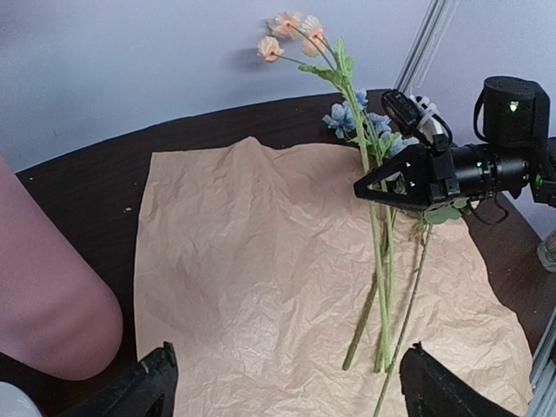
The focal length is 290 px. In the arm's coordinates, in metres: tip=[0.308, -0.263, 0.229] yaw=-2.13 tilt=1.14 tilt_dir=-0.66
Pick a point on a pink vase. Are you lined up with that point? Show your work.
Pink vase: pixel (61, 314)
Spot straight below the gripper: (249, 399)
Offset right in the picture ≈ -0.150 m
Offset up in the picture ≈ 0.027 m
Picture right, in the arm's axes = (cos(yaw), sin(yaw)) = (cos(-2.13), sin(-2.13)) = (-0.531, -0.848)
Picture up, in the arm's axes = (-sin(yaw), cos(yaw)) = (0.848, -0.531)
Move = offset right * picture right + offset up * picture up = -0.150 * (-0.531, -0.848) + 0.027 * (0.848, -0.531) = (0.103, 0.113) m
Goal = tip + move = (0.308, -0.263) + (0.103, 0.113) = (0.411, -0.150) m
Length of the move = sqrt(0.103^2 + 0.113^2) = 0.153 m
Lined up (within 0.02 m)? 0.153 >= 0.02, so no
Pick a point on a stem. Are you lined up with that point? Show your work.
Stem: pixel (427, 239)
Spot straight below the gripper: (249, 399)
Offset right in the picture ≈ 0.264 m
Offset up in the picture ≈ 0.225 m
Picture right, in the arm's axes = (cos(yaw), sin(yaw)) = (cos(-2.13), sin(-2.13)) = (-0.531, -0.848)
Picture up, in the arm's axes = (-sin(yaw), cos(yaw)) = (0.848, -0.531)
Move = offset right * picture right + offset up * picture up = 0.264 * (-0.531, -0.848) + 0.225 * (0.848, -0.531) = (0.051, -0.343) m
Goal = tip + move = (0.308, -0.263) + (0.051, -0.343) = (0.359, -0.606) m
Length of the move = sqrt(0.051^2 + (-0.343)^2) = 0.347 m
Lined up (within 0.02 m)? 0.347 >= 0.02, so no
